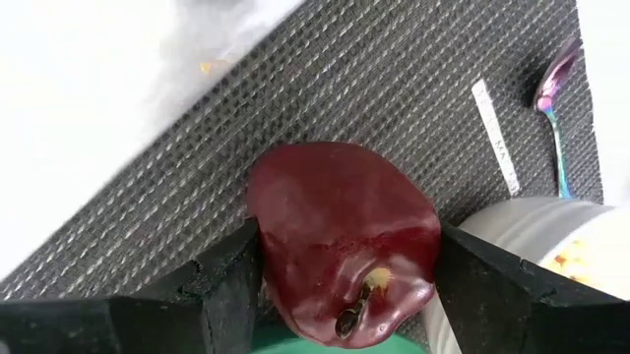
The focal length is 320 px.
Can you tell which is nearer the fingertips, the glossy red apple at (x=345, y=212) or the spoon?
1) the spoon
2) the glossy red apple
2
